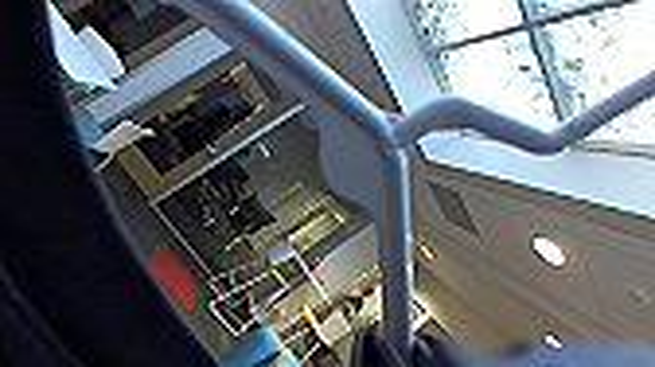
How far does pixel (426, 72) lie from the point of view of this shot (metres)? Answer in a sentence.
The depth of pixel (426, 72) is 3.78 m.

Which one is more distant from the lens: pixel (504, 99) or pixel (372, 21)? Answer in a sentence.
Between pixel (372, 21) and pixel (504, 99), the one that lies farther from the camera is pixel (372, 21).

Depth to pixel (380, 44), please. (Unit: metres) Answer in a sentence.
In camera coordinates, pixel (380, 44) has a depth of 3.67 m.

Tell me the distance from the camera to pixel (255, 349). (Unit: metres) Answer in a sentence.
The picture puts pixel (255, 349) at a depth of 1.95 m.

